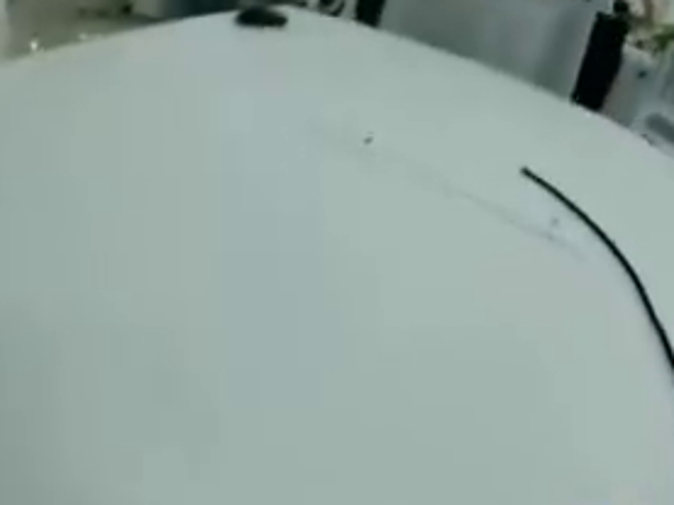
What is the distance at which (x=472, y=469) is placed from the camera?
23.5cm

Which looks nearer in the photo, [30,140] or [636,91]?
[30,140]

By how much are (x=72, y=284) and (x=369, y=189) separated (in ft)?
0.846

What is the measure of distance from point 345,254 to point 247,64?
0.440m

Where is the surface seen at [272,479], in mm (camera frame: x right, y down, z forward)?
(-26, 100, 211)

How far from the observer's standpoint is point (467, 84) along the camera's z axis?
2.672 ft

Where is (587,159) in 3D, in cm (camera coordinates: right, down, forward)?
(34.9, -12.7, 64.9)

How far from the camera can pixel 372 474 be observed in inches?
8.82

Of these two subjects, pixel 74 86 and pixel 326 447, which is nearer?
pixel 326 447

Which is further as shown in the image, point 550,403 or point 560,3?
point 560,3

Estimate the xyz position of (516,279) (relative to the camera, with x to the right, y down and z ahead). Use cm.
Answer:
(13.7, 1.9, 37.6)

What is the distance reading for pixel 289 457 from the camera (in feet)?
0.731

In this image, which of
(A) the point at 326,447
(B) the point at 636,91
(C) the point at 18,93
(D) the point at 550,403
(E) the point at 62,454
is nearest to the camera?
(E) the point at 62,454

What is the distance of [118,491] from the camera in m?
0.187

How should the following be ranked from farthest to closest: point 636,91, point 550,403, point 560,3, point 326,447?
1. point 636,91
2. point 560,3
3. point 550,403
4. point 326,447

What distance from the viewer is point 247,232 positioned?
35.8 centimetres

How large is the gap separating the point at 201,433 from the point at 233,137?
322 mm

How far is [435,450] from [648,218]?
462mm

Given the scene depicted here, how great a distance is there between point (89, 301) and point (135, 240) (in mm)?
66

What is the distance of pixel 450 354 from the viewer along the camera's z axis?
11.76 inches

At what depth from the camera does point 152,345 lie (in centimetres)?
25.8

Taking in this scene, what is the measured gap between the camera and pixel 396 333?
0.998ft

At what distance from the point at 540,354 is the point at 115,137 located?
1.315 ft
